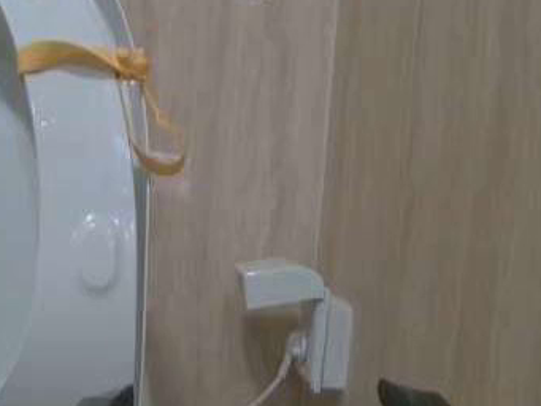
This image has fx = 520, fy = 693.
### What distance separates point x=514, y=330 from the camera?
458 millimetres

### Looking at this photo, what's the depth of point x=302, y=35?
845 millimetres

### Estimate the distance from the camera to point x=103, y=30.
459 millimetres

